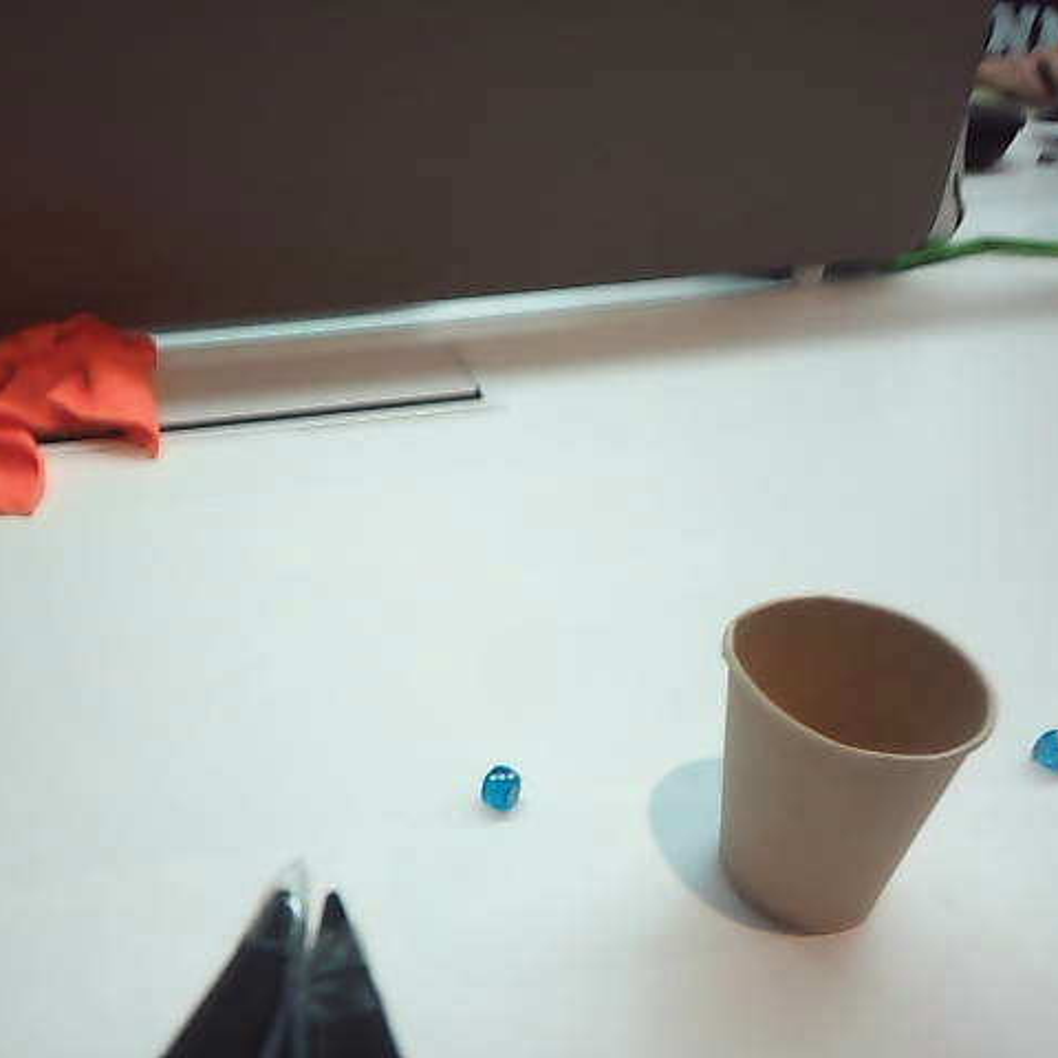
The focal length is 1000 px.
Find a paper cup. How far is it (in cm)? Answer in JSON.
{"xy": [845, 761], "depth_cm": 27.8}
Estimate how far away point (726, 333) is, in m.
0.756
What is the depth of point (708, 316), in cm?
78.7
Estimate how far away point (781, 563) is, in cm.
50.9
